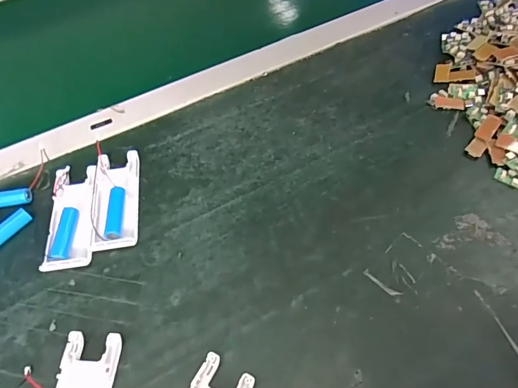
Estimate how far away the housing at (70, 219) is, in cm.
36.9
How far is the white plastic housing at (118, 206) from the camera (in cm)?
38.0
